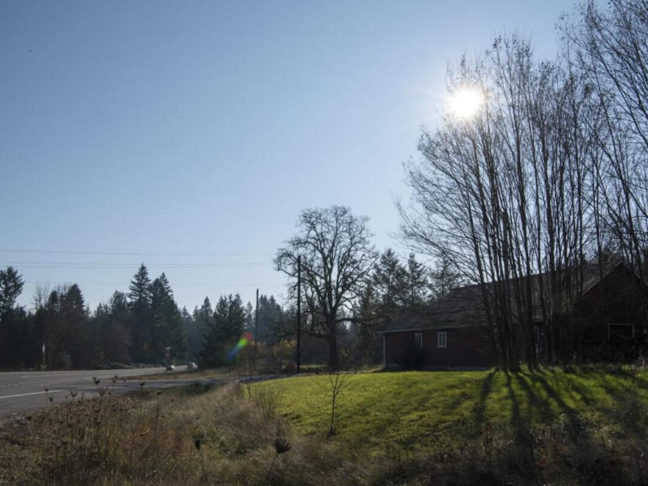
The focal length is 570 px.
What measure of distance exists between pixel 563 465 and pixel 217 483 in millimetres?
4263

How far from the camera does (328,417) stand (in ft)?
39.6

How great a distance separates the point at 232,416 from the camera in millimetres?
11980

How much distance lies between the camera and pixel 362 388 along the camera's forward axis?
51.1 feet

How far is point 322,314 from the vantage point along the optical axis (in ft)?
165

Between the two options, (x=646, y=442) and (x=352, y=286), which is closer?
(x=646, y=442)

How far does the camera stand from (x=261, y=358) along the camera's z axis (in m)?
50.2

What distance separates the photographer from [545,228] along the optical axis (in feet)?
53.0

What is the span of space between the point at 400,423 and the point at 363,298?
3850 centimetres

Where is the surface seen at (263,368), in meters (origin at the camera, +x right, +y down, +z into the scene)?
(-4.79, 9.91, 45.16)

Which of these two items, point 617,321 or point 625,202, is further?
point 617,321

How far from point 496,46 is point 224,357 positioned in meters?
48.7

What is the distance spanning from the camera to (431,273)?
61.2ft

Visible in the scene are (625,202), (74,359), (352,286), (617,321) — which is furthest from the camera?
(74,359)

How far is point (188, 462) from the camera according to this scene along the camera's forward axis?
8030mm

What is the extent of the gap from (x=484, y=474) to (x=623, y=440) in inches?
77.9

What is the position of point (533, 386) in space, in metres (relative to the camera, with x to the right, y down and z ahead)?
(4.30, 2.94, 11.63)

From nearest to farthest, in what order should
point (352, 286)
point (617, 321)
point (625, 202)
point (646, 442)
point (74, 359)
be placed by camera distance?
1. point (646, 442)
2. point (625, 202)
3. point (617, 321)
4. point (352, 286)
5. point (74, 359)

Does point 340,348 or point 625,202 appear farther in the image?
point 340,348

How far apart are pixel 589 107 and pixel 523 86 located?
7.81 ft

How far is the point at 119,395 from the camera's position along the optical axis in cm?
1341

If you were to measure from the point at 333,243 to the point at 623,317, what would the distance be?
91.0 ft

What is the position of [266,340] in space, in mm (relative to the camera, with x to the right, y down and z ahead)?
(-5179, 8827, 51895)
